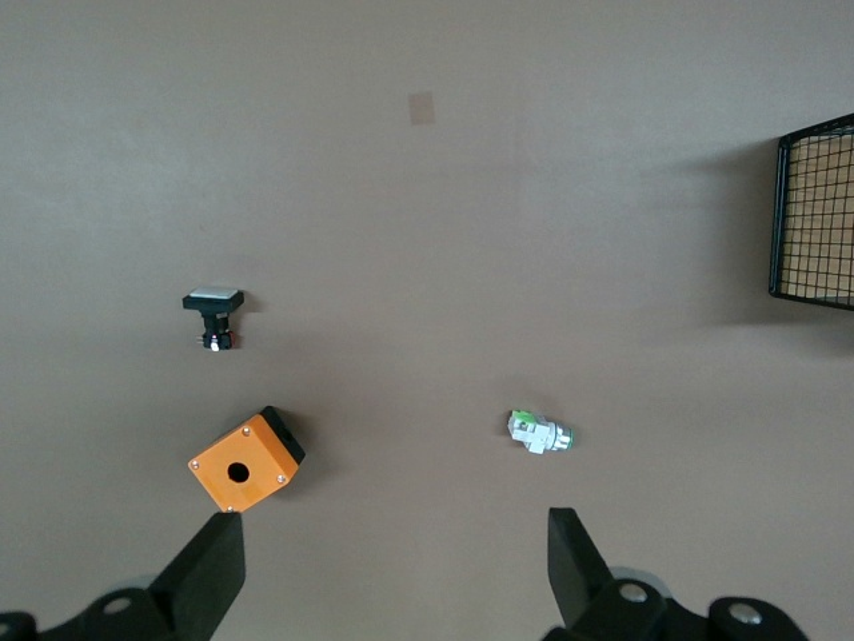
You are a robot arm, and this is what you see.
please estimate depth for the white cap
Approx. 525 mm.

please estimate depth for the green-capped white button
Approx. 531 mm.

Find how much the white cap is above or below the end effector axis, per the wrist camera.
Up 40 mm.

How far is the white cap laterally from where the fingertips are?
Left 210 mm.

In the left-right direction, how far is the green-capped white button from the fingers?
Right 118 mm.

